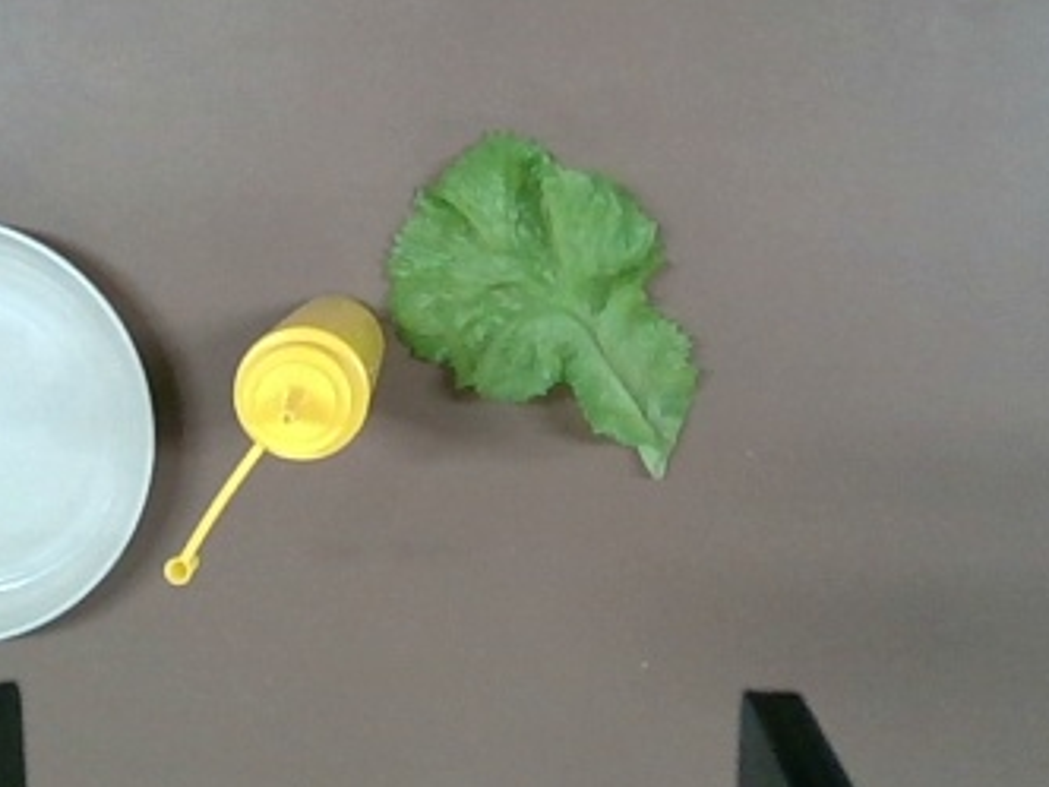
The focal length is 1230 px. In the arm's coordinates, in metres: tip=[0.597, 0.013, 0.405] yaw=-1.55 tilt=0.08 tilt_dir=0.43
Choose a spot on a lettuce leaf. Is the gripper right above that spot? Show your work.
Lettuce leaf: at (522, 260)
Where the gripper would land: (467, 365)
Error right in the image ≈ 0.026 m
Error up in the image ≈ 0.047 m
Image right, in the arm's axes = (cos(yaw), sin(yaw)) = (cos(-1.55), sin(-1.55)) = (0.021, -1.000)
Image up, in the arm's axes = (-sin(yaw), cos(yaw)) = (1.000, 0.021)
Move = error right × image right + error up × image up = 0.026 × (0.021, -1.000) + 0.047 × (1.000, 0.021) = (0.048, -0.025) m
Target = tip + move = (0.597, 0.013) + (0.048, -0.025) = (0.645, -0.012) m
Length of the move = √(0.048² + (-0.025)²) = 0.054 m
Lined up (within 0.02 m)? 0.054 ≥ 0.02, so no
